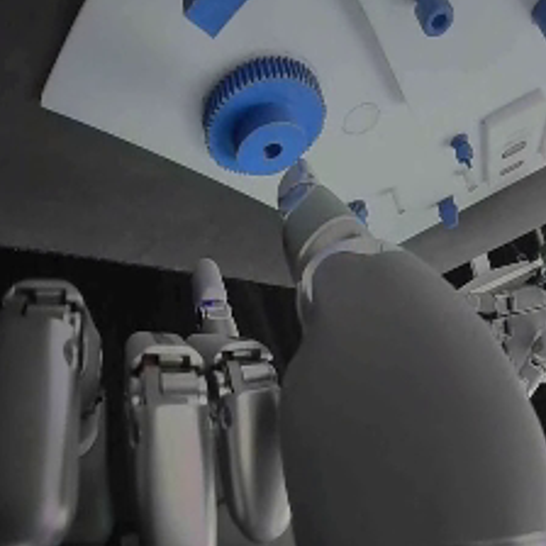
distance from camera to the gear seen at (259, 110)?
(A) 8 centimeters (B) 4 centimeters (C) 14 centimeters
C
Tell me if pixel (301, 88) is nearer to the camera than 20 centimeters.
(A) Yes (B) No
A
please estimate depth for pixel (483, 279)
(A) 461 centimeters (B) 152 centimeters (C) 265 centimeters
B
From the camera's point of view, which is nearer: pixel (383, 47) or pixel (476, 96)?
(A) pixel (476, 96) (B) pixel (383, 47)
B
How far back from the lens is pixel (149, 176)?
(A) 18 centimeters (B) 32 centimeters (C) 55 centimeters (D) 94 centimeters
A
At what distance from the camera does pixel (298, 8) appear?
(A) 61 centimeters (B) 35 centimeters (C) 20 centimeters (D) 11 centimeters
D
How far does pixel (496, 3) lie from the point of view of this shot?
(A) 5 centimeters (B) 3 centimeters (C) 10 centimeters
C
